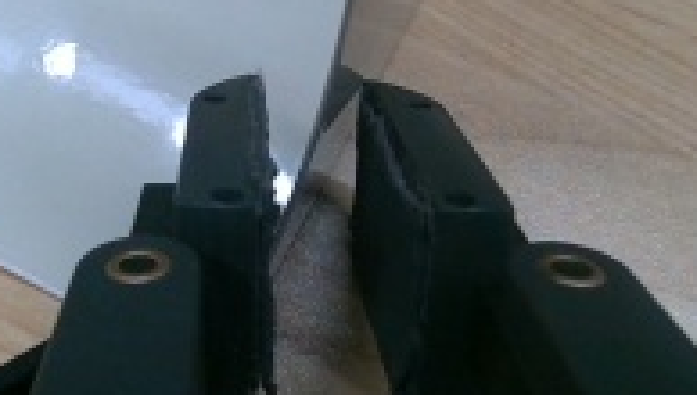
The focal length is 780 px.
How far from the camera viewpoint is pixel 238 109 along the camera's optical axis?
0.088 m

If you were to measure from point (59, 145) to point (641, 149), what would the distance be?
0.291 feet

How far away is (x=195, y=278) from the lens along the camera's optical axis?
67mm

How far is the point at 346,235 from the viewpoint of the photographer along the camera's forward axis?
0.104 metres

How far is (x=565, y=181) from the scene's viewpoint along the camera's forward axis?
4.75 inches

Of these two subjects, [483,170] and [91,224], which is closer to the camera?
[483,170]

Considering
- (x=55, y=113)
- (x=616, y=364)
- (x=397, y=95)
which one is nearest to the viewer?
(x=616, y=364)

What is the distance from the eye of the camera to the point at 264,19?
0.422 feet

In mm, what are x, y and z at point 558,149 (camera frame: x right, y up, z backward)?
(31, 8, -123)

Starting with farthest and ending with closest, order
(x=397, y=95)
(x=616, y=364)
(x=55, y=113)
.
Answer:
(x=55, y=113) > (x=397, y=95) > (x=616, y=364)

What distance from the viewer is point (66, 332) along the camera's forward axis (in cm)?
5.9

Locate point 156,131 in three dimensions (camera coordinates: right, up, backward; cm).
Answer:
(-3.0, 1.0, -11.8)

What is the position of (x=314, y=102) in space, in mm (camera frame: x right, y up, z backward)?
(-5, 13, -108)

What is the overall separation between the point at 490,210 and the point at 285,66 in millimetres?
60

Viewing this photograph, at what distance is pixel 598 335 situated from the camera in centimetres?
6.5

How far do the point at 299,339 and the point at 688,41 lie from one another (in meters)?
0.081

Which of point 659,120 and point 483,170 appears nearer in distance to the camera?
point 483,170

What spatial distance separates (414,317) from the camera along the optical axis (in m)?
0.077

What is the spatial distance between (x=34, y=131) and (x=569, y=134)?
0.271 feet

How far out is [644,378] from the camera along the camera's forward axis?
61 millimetres

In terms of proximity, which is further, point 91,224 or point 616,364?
point 91,224

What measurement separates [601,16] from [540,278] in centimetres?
7.8

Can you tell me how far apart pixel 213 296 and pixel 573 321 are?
1.23 inches
